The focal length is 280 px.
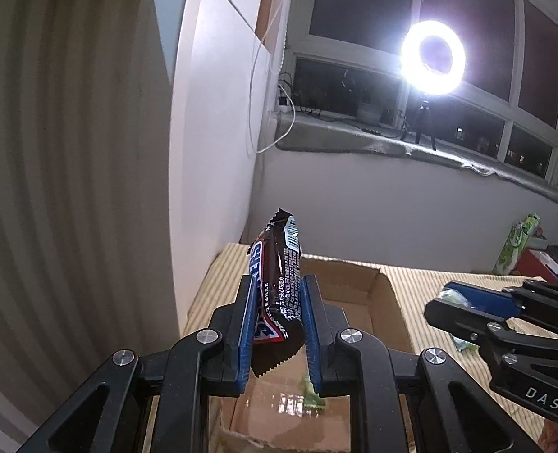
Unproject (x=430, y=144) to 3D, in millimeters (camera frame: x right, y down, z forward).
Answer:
(569, -302, 898)

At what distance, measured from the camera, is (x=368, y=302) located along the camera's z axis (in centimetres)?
37.3

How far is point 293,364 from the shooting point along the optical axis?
27.6cm

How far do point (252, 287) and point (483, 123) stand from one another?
1.968m

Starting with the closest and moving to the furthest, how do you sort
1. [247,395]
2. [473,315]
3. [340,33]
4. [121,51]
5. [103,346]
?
[473,315], [121,51], [247,395], [103,346], [340,33]

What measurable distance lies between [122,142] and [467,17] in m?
2.006

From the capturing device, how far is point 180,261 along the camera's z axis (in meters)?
0.266

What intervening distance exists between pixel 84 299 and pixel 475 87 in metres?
2.018

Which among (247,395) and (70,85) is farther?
(247,395)

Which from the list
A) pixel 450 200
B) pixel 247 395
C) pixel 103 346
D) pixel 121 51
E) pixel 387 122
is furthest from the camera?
pixel 387 122

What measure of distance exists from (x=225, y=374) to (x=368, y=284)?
13.26 inches

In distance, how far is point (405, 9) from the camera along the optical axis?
1111 millimetres

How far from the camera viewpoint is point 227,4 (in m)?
0.241

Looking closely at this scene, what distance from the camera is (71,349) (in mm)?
244

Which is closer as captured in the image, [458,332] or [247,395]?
[458,332]

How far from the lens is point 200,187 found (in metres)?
0.317

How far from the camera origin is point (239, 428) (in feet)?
0.652

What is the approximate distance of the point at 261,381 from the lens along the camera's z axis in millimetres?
251

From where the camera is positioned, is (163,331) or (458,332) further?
(163,331)

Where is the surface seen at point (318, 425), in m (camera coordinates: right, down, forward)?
(0.037, 0.186, 0.210)

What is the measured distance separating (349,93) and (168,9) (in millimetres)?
1458

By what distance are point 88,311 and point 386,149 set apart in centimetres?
83.9

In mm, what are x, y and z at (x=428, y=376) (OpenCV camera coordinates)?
(39, 40, 57)
